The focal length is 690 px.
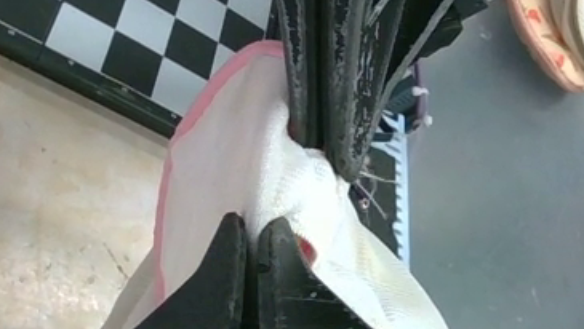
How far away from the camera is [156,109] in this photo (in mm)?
427

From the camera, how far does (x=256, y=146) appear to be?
158 mm

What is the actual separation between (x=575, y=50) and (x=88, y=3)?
568 mm

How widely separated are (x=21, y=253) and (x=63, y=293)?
0.031 metres

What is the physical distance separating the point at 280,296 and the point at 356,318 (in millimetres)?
12

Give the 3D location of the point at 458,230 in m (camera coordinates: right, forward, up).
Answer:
(0.140, 0.598, -0.056)

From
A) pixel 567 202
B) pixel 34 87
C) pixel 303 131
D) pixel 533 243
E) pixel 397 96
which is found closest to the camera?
pixel 303 131

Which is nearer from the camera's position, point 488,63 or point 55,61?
point 55,61

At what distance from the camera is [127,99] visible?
41.6 centimetres

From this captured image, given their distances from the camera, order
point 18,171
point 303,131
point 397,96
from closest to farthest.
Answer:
point 303,131 → point 18,171 → point 397,96

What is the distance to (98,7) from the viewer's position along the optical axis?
428 mm

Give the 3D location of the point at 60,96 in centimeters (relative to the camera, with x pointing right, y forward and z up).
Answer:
(-14.1, 41.0, 4.1)

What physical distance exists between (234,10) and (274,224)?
0.389 metres

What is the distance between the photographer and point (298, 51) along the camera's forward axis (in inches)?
6.20

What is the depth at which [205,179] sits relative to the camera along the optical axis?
0.165m

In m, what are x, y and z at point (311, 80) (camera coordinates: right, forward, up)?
(0.004, 0.158, 0.019)

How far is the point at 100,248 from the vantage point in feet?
1.280

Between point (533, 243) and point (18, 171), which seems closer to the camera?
point (18, 171)

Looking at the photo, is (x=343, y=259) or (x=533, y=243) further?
(x=533, y=243)

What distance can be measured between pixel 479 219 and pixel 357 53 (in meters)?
0.498

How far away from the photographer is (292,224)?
0.147 meters

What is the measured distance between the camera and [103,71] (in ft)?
1.353

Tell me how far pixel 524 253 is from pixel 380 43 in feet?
1.715
